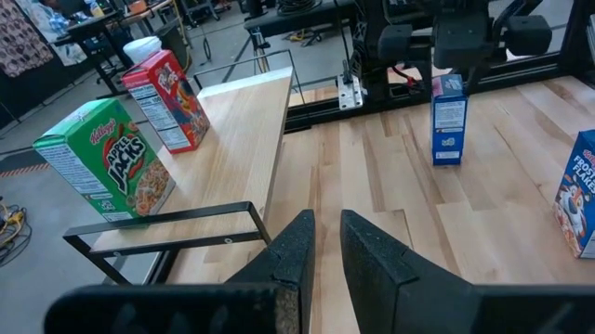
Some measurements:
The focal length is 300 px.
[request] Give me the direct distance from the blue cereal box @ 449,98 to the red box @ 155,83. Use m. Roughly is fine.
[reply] 0.38 m
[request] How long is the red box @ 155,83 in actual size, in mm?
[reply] Maybe 125 mm.
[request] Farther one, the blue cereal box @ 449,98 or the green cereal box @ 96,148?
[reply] The blue cereal box lies farther out.
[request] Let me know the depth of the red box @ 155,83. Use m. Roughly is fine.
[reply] Roughly 0.37 m.
